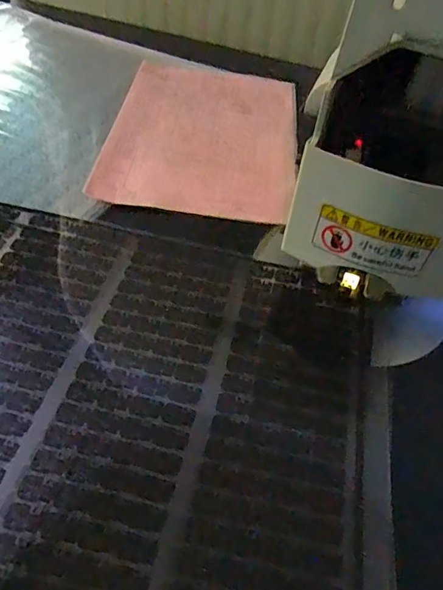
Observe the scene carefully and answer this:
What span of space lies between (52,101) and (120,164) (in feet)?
0.569

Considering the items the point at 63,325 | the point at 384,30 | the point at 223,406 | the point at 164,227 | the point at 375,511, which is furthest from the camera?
the point at 164,227

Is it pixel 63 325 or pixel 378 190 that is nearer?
pixel 378 190

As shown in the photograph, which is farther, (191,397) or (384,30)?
(191,397)

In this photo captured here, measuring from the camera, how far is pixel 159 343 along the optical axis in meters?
0.345

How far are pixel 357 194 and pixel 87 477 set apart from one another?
0.245 metres

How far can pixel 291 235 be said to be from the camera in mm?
328

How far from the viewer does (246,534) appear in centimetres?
26.3

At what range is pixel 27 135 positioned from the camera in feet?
1.661

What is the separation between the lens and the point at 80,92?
583mm

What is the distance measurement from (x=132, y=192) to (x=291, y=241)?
0.200 m

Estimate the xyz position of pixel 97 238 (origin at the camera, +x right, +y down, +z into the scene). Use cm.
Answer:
(-11.3, -5.2, 40.9)

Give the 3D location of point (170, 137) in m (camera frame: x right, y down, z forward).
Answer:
(-0.059, -0.182, 0.520)

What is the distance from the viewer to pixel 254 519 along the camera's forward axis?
26.8cm

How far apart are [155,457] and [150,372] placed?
0.206ft

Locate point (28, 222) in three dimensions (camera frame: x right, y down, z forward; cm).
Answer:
(-17.9, -6.7, 41.6)

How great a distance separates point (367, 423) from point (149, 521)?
0.515 feet

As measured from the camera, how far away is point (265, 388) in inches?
12.82

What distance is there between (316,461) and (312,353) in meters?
0.084

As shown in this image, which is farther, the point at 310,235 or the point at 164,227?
the point at 164,227

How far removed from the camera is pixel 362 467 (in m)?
0.290

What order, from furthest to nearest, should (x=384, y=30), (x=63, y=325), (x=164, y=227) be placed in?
(x=164, y=227), (x=63, y=325), (x=384, y=30)

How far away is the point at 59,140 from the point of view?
50.5 centimetres
